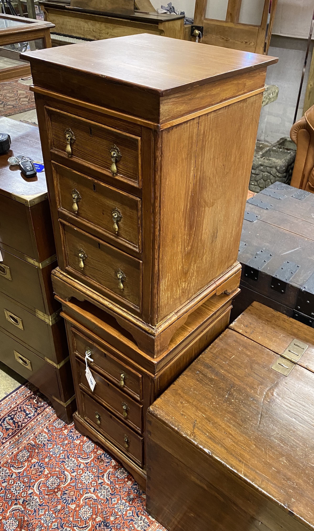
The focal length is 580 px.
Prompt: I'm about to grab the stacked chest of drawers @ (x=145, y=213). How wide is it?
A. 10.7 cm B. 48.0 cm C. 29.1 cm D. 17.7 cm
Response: B

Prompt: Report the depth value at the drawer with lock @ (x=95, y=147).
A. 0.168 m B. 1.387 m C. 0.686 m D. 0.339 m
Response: B

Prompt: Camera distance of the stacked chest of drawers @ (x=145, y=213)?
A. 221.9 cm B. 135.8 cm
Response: B

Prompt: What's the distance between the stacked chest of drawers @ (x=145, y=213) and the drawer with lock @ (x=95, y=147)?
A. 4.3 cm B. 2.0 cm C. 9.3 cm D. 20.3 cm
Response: D

